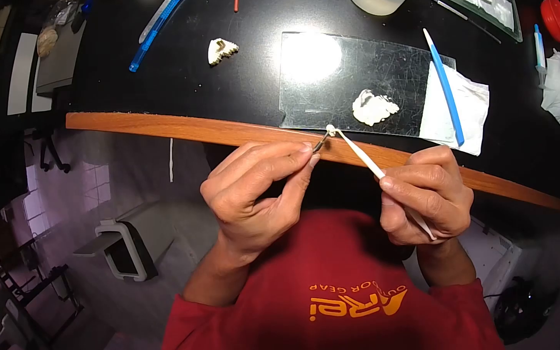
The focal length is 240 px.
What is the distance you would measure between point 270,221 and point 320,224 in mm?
195

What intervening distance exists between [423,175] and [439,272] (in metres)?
0.207

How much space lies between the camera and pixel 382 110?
8.57 inches

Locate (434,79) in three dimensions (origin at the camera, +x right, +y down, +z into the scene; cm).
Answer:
(16.9, -10.9, 20.6)

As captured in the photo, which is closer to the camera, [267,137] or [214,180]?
[214,180]

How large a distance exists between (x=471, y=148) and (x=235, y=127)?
27.5cm

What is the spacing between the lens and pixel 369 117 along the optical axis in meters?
0.221

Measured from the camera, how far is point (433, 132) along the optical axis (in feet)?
0.720

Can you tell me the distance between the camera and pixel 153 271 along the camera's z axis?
88.4 centimetres

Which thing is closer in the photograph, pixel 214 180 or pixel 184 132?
pixel 214 180

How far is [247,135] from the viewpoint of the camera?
0.236 m

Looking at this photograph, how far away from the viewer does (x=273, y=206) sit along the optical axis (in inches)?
8.25

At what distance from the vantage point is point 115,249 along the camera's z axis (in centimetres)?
142.8

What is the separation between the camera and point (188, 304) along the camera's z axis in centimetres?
30.5

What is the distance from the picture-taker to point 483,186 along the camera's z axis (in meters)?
0.225

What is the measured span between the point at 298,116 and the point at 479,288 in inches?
15.97

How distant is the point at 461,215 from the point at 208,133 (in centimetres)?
25.4

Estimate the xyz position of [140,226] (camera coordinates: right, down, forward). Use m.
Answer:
(-0.735, 0.262, 1.061)

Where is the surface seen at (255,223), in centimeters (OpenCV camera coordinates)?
(-2.1, 4.1, 19.6)

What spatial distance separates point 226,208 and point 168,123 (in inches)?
5.14
